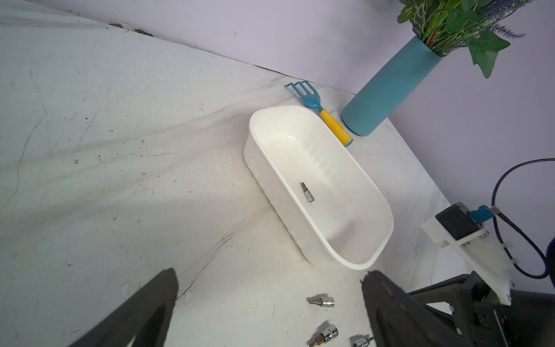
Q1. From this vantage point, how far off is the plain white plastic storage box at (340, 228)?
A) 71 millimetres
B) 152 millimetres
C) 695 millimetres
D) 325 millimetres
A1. D)

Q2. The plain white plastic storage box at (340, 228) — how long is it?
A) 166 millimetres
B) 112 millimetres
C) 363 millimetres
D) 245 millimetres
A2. D)

